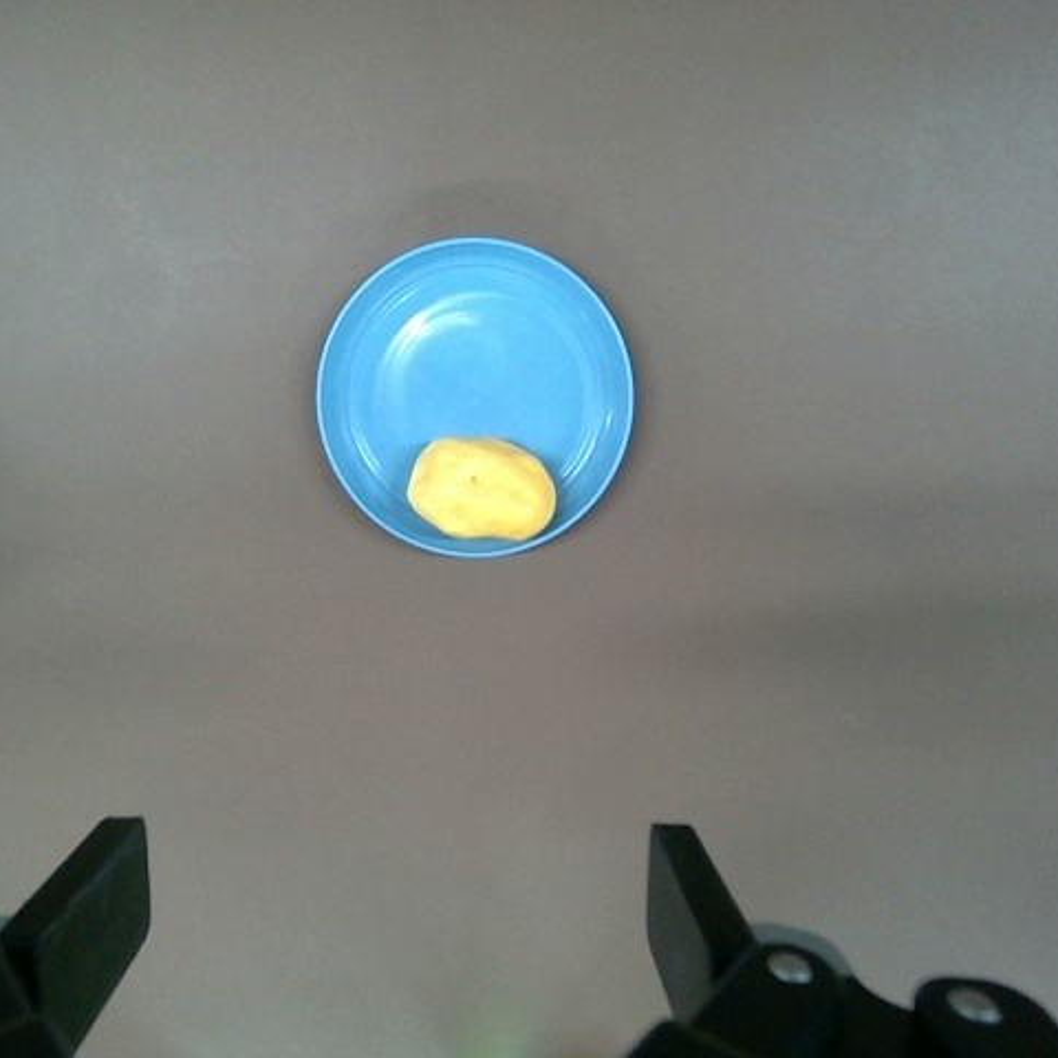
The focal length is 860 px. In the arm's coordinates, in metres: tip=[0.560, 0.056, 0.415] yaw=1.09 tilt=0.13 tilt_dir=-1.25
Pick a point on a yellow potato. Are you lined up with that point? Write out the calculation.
Yellow potato: at (479, 486)
Where the gripper would land: (490, 505)
Gap right in the picture ≈ -0.007 m
Gap up in the picture ≈ 0.012 m
Picture right, in the arm's axes = (cos(yaw), sin(yaw)) = (cos(1.09), sin(1.09)) = (0.462, 0.887)
Picture up, in the arm's axes = (-sin(yaw), cos(yaw)) = (-0.887, 0.462)
Move = gap right · picture right + gap up · picture up = -0.007 · (0.462, 0.887) + 0.012 · (-0.887, 0.462) = (-0.014, -0.001) m
Goal = tip + move = (0.560, 0.056) + (-0.014, -0.001) = (0.546, 0.055) m
Distance to move = √((-0.014)² + (-0.001)²) = 0.014 m
Lined up (within 0.02 m)? 0.014 < 0.02, so yes
